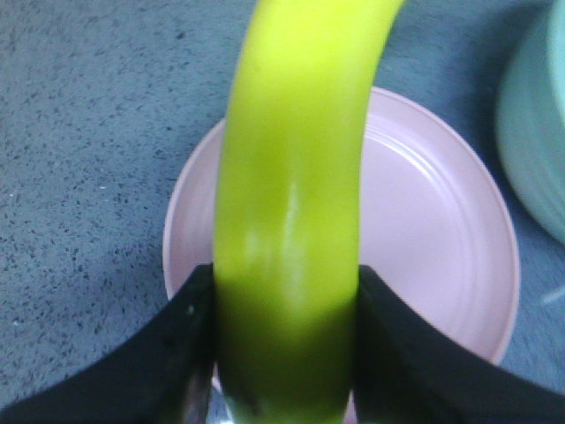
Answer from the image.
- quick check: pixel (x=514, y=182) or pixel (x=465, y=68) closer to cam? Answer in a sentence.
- Looking at pixel (x=514, y=182) and pixel (x=465, y=68), the camera sits closer to pixel (x=514, y=182).
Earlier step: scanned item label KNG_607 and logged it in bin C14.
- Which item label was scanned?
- KNG_607
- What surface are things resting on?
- A speckled blue-grey surface
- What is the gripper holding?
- It is holding a long, curved yellow-green object.
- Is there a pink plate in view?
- Yes, there is a pink plate in view.
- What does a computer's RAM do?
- Temporarily stores data in use
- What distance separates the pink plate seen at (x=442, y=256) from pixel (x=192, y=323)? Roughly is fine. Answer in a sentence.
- The segment joining the pink plate seen at (x=442, y=256) and pixel (x=192, y=323) has a length of 21 cm.
